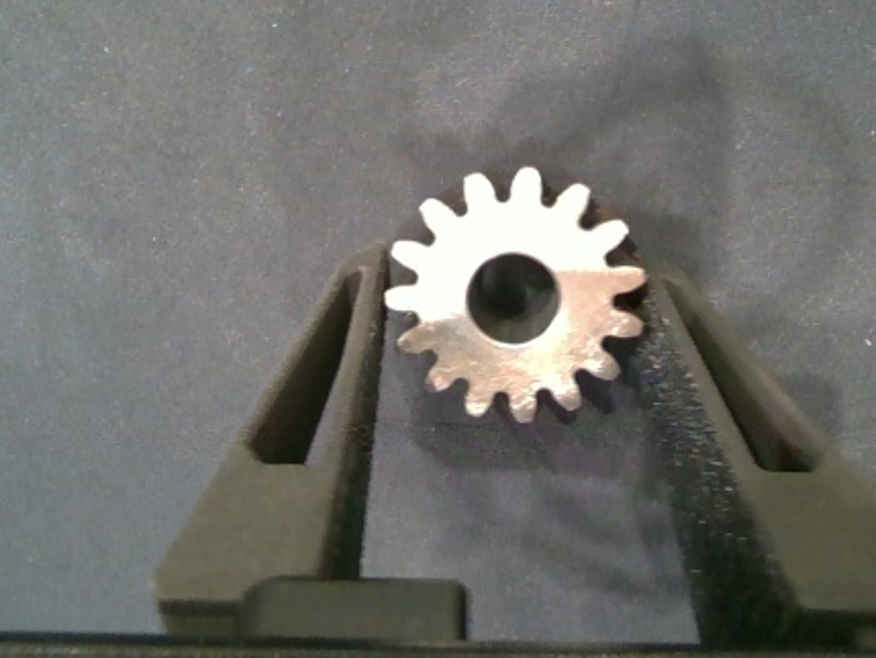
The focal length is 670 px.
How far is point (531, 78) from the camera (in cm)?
12.3
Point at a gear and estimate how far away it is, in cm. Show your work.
Location: (517, 287)
Edge pixels: (420, 318), (628, 266)
Size in pixels = sqrt((628 - 420)^2 + (318 - 266)^2) = 214 px
Physical size ≈ 3.7 cm
Depth = focal length * physical size / size in pixels = 670 * 3.7 / 214 = 11.6 cm
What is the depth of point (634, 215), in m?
0.127
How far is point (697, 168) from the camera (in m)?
0.124
